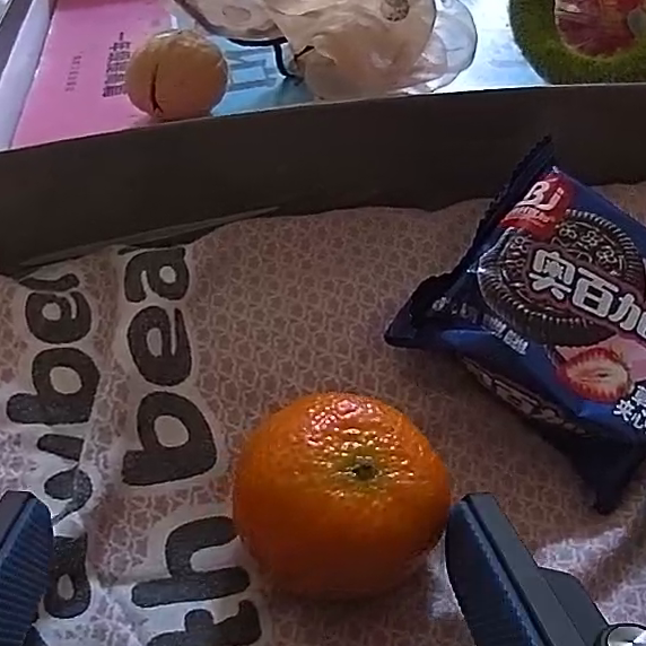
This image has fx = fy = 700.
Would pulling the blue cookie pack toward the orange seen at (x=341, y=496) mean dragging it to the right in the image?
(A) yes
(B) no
(B)
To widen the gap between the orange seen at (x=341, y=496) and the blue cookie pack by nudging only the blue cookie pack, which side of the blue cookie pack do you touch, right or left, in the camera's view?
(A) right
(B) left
(B)
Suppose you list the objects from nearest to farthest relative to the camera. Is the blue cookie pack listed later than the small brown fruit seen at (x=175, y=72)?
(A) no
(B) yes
(A)
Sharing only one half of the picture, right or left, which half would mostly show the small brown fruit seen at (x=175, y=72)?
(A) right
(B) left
(B)
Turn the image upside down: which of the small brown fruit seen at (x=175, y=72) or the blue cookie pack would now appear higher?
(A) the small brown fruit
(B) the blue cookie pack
(B)
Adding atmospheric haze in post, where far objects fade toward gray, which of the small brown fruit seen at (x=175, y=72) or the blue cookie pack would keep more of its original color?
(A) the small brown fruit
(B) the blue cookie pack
(B)
